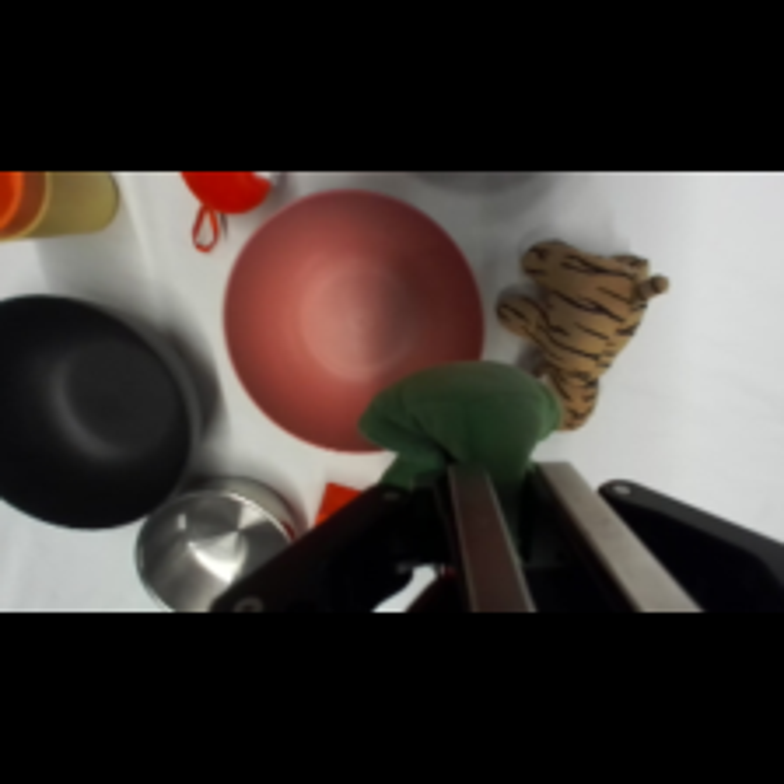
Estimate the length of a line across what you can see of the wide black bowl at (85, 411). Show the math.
Actual size: about 16.7 cm
Opposite edges: (97, 526), (98, 309)
Size in the image = sqrt((98 - 97)^2 + (526 - 309)^2) = 217 px
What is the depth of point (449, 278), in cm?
29.5
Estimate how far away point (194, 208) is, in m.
0.320
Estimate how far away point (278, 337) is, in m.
0.324
